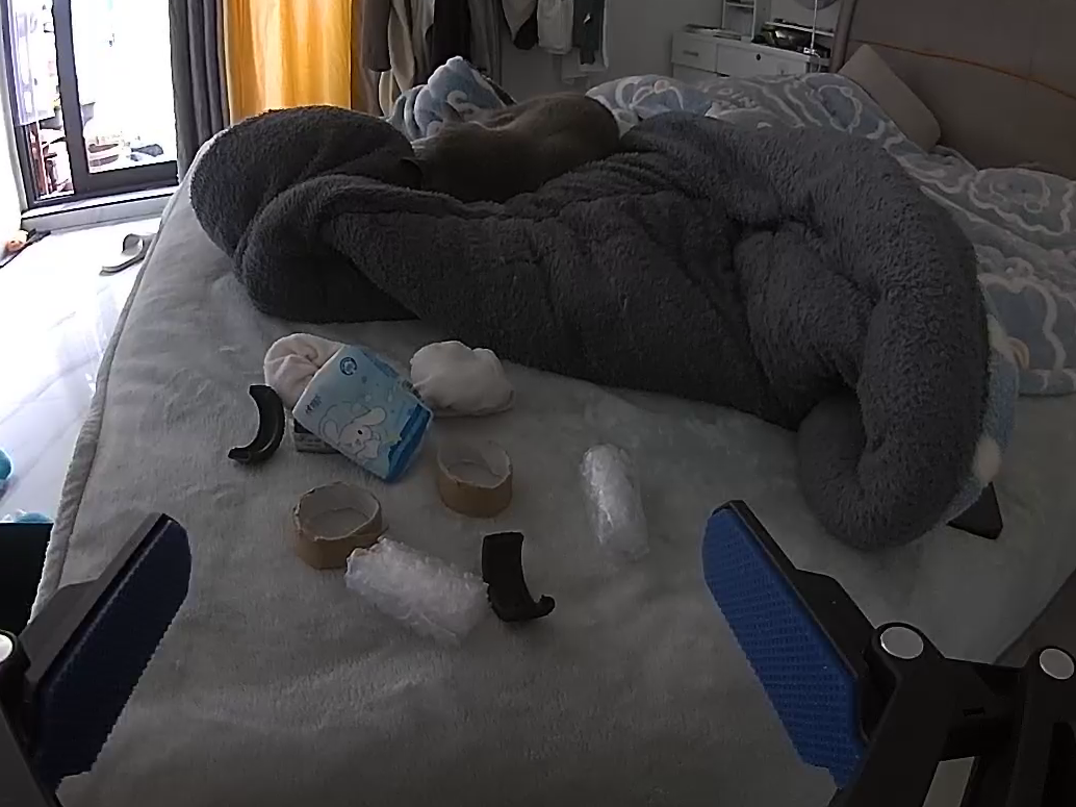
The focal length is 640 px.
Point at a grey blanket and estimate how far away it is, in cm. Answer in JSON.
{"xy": [604, 261], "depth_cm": 50.3}
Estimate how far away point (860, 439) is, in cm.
32.2
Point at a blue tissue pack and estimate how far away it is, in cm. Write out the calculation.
Position in the image: (366, 425)
Edge pixels: (316, 373), (419, 448)
Span in the image = sqrt((419 - 316)**2 + (448 - 373)**2) = 127 px
Physical span ~ 7.7 cm
Depth = focal length * physical span / span in the image = 640 * 7.7 / 127 = 38.8 cm
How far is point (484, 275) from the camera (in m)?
0.505
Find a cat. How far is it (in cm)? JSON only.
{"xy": [520, 142], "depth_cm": 64.5}
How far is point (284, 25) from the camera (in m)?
1.882
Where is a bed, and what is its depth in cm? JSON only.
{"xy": [343, 720], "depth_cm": 22.8}
